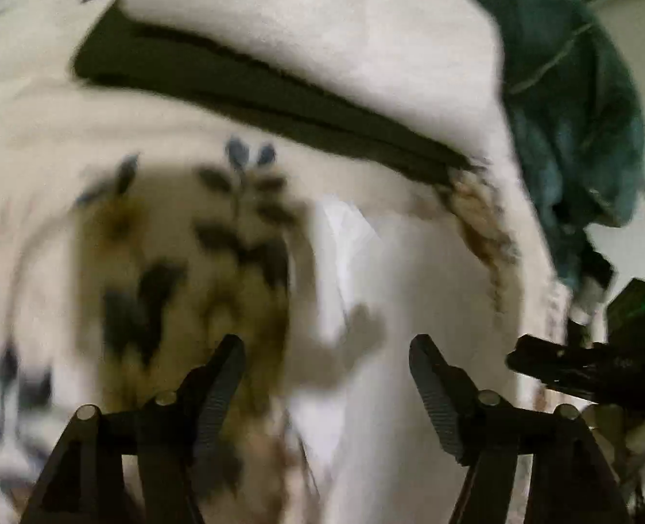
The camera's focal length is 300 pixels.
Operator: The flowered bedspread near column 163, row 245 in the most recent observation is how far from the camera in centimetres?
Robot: 10.3
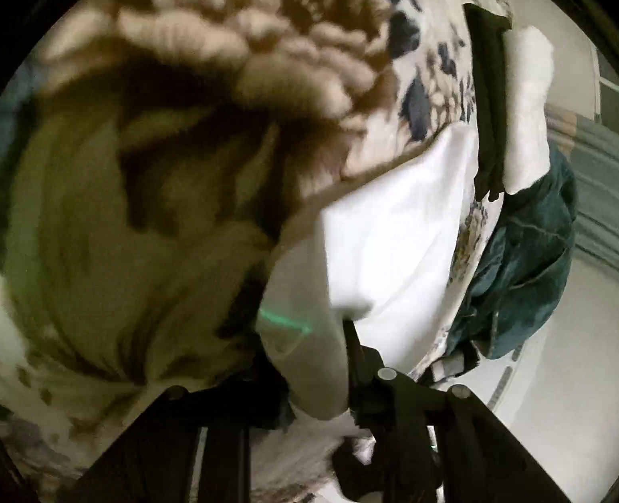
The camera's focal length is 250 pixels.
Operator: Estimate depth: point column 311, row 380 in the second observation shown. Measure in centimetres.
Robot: 7.5
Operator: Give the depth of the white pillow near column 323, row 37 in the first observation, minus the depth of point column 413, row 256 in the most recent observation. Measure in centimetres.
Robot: -6.6
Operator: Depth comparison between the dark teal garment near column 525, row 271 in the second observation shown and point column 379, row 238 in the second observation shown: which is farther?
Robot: dark teal garment near column 525, row 271 in the second observation shown
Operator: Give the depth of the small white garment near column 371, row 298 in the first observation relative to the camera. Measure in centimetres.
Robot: 15.9
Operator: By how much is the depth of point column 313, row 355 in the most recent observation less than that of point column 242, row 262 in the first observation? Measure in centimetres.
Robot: 4.6
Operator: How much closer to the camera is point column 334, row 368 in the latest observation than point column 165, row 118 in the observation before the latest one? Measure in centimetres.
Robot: 2.5
